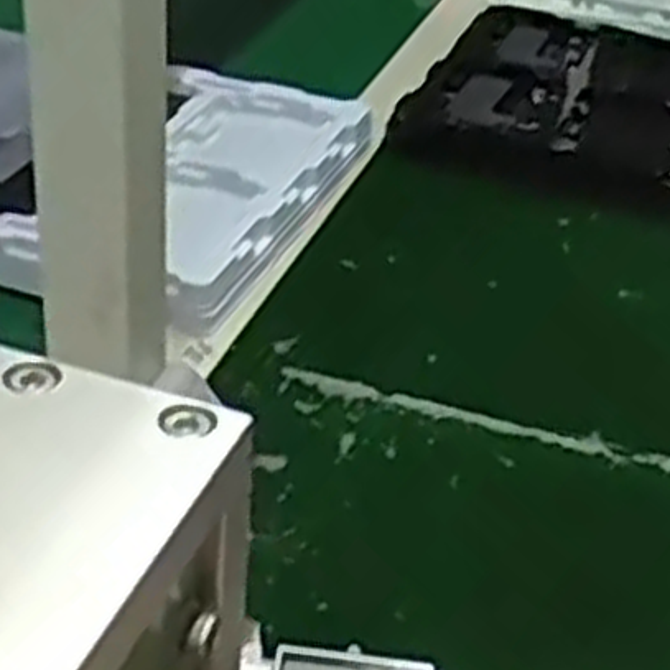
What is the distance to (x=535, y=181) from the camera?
843 mm

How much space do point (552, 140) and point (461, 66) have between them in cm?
11.2

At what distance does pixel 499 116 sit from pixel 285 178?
0.723 ft

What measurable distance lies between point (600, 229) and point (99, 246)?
1.319 feet

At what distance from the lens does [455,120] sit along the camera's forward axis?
0.89m

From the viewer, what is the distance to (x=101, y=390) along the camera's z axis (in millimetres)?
219

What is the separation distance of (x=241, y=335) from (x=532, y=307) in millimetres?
175

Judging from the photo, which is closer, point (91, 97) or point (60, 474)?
point (60, 474)

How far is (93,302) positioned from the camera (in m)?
0.51

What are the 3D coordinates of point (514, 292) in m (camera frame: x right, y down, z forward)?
(0.107, -0.025, 0.738)

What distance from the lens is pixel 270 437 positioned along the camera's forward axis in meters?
0.60

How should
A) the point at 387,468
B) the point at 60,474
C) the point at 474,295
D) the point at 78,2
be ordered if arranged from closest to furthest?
the point at 60,474 → the point at 78,2 → the point at 387,468 → the point at 474,295

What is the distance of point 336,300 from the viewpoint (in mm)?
740

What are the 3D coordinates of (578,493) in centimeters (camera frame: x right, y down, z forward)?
(11.7, 7.6, 59.0)

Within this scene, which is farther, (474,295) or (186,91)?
(186,91)

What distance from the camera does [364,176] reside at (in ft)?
2.72

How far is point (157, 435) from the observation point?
20.8 cm

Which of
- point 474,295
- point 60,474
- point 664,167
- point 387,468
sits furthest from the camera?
point 664,167

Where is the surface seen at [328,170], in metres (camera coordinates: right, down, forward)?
(-0.004, -0.103, 0.791)

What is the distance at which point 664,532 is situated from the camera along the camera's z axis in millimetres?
578

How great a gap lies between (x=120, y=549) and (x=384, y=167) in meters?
0.66

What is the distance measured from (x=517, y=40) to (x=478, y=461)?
1.682 ft

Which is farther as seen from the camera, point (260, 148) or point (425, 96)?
point (425, 96)
